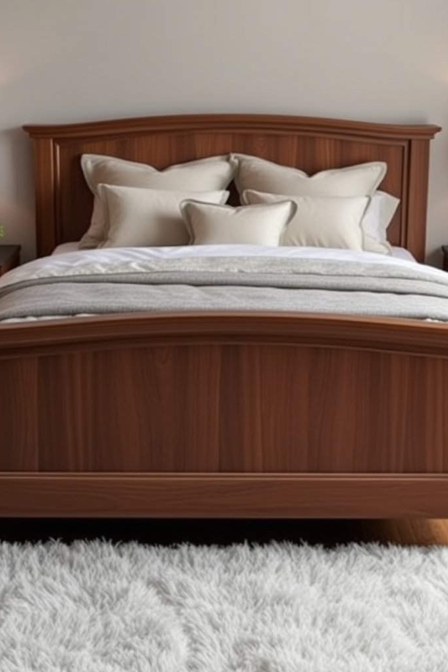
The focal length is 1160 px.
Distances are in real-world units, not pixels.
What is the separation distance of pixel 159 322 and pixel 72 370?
0.88 feet

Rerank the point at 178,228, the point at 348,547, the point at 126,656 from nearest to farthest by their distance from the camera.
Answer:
the point at 126,656, the point at 348,547, the point at 178,228

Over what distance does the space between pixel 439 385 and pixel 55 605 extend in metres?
1.09

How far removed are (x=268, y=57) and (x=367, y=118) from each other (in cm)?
46

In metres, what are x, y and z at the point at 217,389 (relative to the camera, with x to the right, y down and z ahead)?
(-0.02, 0.13, 2.96)

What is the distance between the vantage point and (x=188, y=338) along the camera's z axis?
2925 mm

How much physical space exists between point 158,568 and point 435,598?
2.25 feet

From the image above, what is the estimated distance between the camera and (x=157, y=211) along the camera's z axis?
4.20 meters

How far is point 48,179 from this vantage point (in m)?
4.58

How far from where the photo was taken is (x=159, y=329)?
2893 mm

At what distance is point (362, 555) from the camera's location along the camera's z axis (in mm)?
3044

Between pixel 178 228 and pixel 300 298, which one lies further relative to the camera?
pixel 178 228

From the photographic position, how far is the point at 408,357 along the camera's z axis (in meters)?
2.95

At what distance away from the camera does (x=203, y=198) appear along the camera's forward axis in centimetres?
428

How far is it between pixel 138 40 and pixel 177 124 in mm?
367

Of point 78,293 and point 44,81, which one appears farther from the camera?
point 44,81

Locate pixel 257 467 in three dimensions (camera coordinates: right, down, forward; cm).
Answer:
(9, 34, 302)

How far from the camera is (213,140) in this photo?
456 cm

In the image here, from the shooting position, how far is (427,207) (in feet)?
15.4

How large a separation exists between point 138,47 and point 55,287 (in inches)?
59.3

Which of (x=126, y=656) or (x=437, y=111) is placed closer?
(x=126, y=656)

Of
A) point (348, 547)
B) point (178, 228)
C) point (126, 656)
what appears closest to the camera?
point (126, 656)

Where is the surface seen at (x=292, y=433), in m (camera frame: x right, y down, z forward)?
(0.18, 0.25, 3.00)
